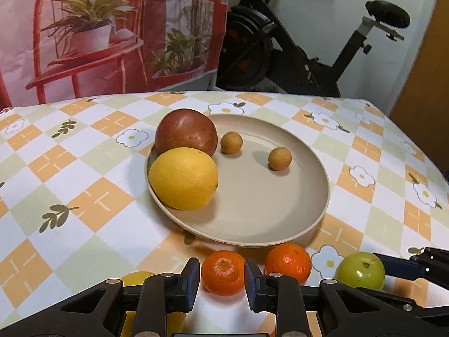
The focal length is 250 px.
If the image is covered over from the bottom upward, is the green apple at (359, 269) hidden before the lemon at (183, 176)? yes
To centre the green apple, which direction would be counterproductive to pan, right or left? left
Sliding the green apple straight sideways out of the frame, which way is the shorter trip, right or left? right
